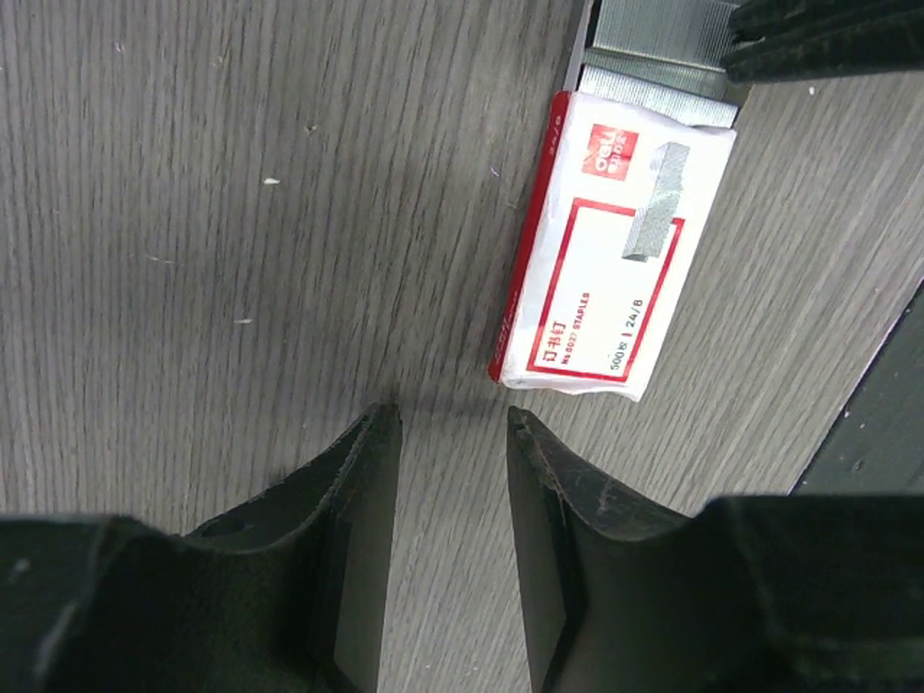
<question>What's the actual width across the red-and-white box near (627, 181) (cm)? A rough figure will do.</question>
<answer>approximately 4 cm</answer>
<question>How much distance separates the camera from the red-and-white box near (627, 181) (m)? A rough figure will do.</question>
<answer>approximately 0.12 m</answer>
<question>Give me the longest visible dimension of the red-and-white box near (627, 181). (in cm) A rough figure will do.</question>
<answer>approximately 7 cm</answer>
